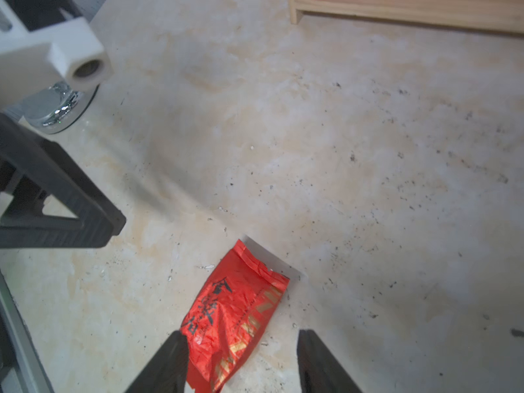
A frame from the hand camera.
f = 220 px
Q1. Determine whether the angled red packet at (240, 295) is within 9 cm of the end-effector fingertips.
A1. yes

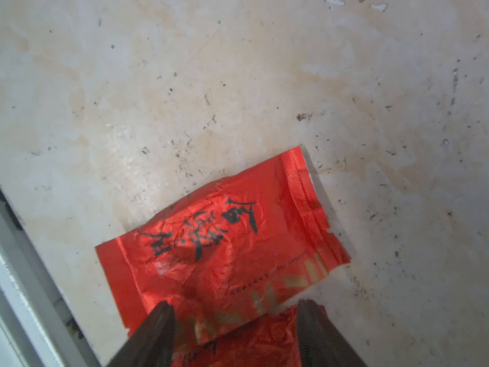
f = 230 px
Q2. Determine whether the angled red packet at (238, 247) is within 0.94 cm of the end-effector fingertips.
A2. no

